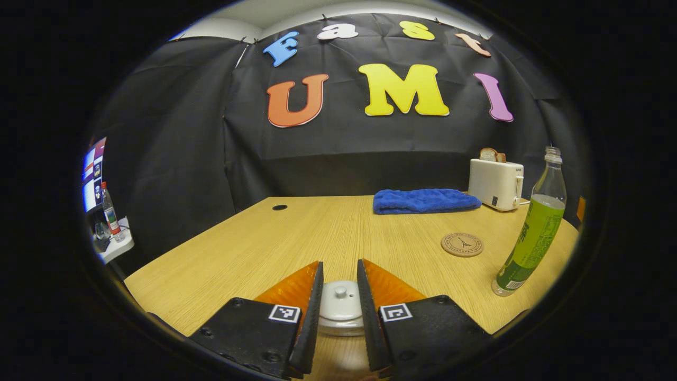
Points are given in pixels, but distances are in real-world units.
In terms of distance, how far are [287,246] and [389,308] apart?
0.27 meters

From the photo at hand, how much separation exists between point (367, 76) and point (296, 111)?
33.4 centimetres

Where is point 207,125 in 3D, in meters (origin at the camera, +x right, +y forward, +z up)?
(-0.637, 0.577, 0.386)

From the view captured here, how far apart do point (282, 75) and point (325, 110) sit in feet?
1.15

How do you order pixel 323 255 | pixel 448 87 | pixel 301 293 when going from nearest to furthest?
pixel 301 293 → pixel 323 255 → pixel 448 87

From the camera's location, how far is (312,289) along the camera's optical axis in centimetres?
9.5

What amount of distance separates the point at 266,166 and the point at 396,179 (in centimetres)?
53.2

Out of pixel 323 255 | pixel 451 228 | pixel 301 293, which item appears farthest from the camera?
pixel 451 228

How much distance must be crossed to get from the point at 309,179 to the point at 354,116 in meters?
0.33

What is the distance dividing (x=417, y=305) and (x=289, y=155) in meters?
0.67

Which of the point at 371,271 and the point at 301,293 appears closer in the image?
the point at 301,293

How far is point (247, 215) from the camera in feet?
1.59

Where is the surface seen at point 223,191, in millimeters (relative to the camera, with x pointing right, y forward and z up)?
(-565, 701, 15)

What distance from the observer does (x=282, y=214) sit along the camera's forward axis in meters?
0.49

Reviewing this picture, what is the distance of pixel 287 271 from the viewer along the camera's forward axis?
224mm

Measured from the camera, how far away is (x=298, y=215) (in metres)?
0.48

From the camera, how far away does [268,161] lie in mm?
667

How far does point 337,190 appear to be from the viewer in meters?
0.64

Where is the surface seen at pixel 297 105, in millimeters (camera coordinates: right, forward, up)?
(-168, 606, 423)

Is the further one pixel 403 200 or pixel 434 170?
pixel 434 170

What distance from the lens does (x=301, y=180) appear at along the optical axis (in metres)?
0.66

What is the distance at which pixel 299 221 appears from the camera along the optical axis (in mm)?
431

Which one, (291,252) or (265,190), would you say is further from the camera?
(265,190)
